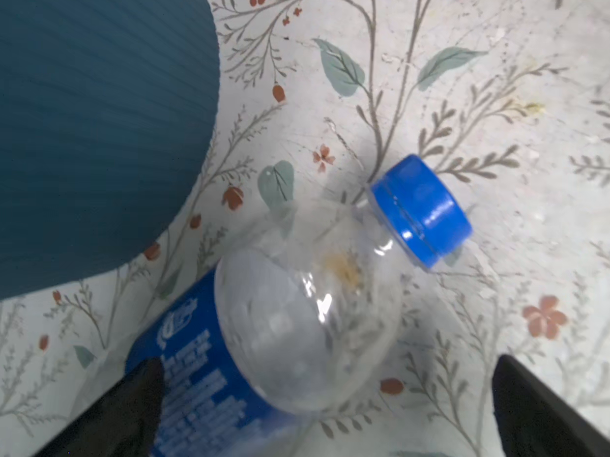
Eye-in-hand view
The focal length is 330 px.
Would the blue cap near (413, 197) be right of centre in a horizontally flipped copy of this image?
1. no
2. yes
1
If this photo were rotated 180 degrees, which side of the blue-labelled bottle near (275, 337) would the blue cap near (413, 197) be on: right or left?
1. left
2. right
1
